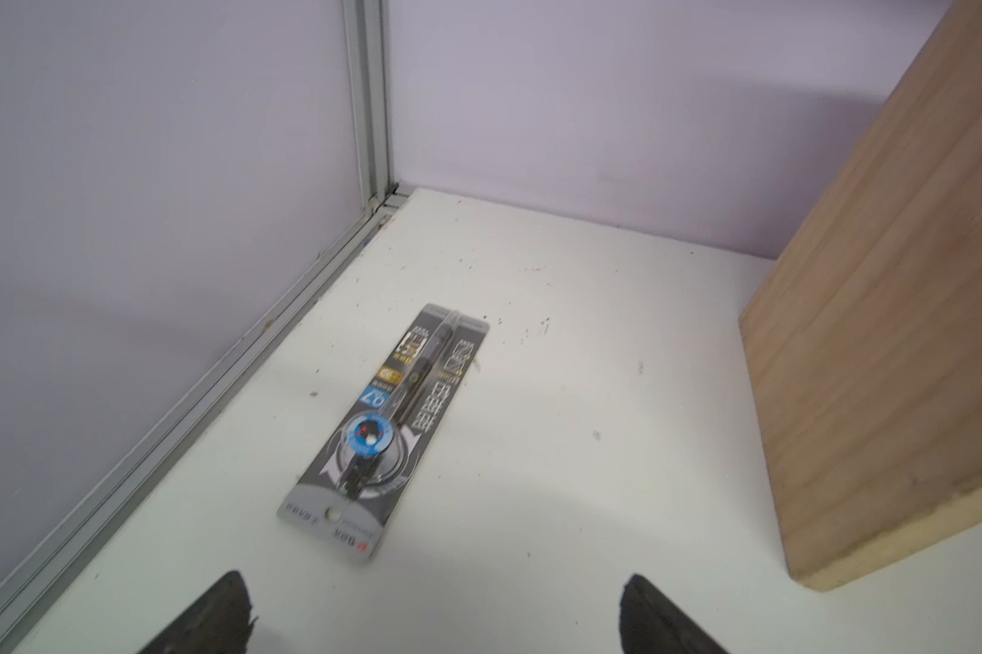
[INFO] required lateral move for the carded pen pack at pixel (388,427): left
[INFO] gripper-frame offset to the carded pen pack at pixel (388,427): left: 1.1 inches / down: 2.0 inches / forward: 5.1 inches
